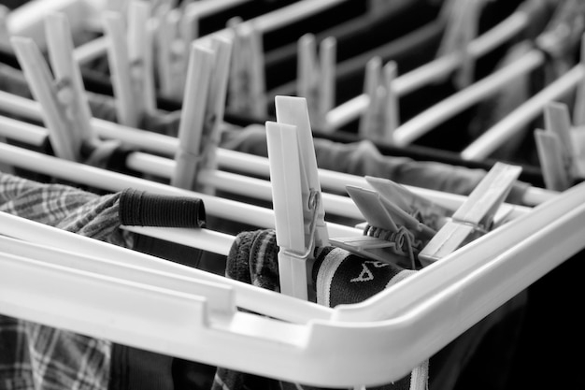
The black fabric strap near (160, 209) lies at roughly 47.6 cm from the camera.
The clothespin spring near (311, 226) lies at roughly 44.2 cm from the camera.
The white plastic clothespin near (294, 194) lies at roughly 42.8 cm from the camera.
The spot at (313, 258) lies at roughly 45.2 cm from the camera.
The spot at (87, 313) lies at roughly 39.2 cm from the camera.
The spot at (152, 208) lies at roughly 47.7 cm from the camera.
